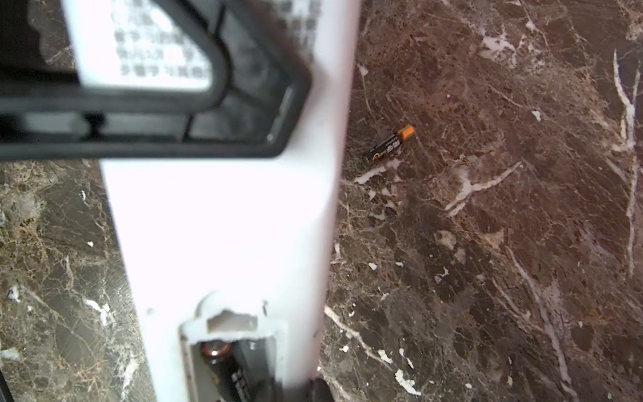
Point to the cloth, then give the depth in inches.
cloth not visible
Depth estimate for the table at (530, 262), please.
10.2 inches
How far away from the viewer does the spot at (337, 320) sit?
9.5 inches
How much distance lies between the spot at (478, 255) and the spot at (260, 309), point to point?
8.9 inches
